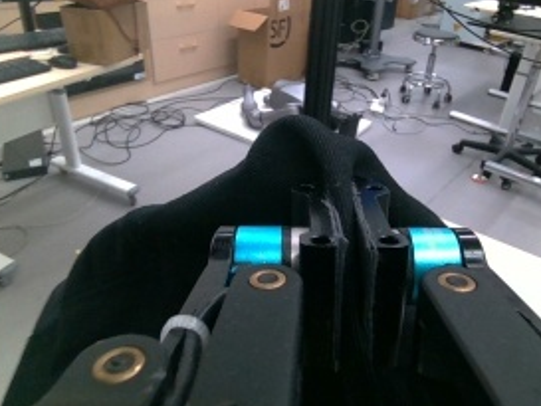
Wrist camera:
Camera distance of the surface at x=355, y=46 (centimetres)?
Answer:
In this image, the depth of the surface at x=355, y=46 is roughly 367.0 centimetres.
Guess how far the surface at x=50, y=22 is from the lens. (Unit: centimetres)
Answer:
The depth of the surface at x=50, y=22 is 176.4 centimetres.
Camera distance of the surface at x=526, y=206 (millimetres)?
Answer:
Seen from the camera, the surface at x=526, y=206 lies at a depth of 1951 millimetres.
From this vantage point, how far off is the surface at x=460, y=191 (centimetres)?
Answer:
From the viewpoint of this photo, the surface at x=460, y=191 is 205.2 centimetres away.
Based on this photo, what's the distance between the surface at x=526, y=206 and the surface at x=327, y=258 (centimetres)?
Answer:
The distance from the surface at x=526, y=206 to the surface at x=327, y=258 is 221.9 centimetres.
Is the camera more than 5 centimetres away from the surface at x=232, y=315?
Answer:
yes
